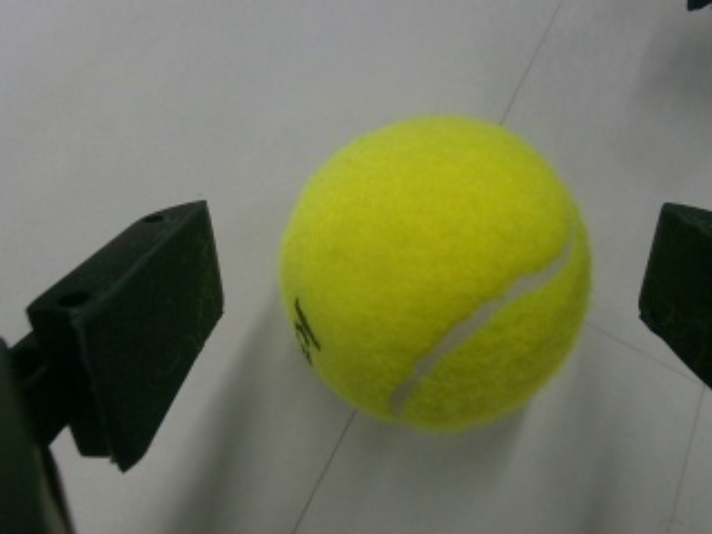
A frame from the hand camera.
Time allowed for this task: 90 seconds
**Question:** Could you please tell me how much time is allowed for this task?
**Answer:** 90 seconds

**Question:** What gripper opening do I need for the tennis ball at pixel (x=434, y=272)? A rough figure will do.
**Answer:** 58 mm

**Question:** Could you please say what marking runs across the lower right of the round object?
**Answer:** A pale, curved seam line

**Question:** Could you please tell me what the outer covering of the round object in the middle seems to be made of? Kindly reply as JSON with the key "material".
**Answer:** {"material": "felt"}

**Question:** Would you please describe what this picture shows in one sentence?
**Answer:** A bright yellow tennis ball rests on a pale surface with thin dark lines, between two dark gripper fingers.

